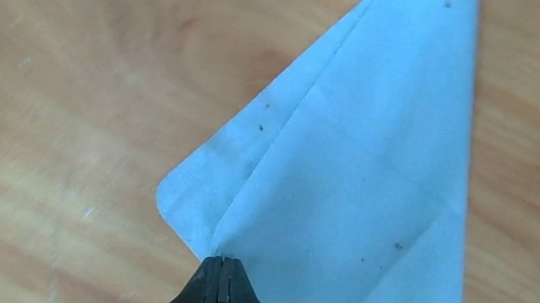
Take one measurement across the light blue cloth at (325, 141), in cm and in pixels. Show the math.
True size ≈ 7.7 cm
Edge pixels: (214, 135), (468, 149)
Size in the image = √((468 - 214)² + (149 - 135)²) = 254 px
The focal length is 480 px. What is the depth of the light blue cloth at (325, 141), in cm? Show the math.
Distance = focal length · true size / size in the image = 480 · 7.7 / 254 = 14.6 cm
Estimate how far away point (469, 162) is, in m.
0.15
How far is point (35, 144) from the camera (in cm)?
15.3
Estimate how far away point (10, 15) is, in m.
0.14
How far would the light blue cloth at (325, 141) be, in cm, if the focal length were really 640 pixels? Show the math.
Distance = focal length · true size / size in the image = 640 · 7.7 / 254 = 19.4 cm
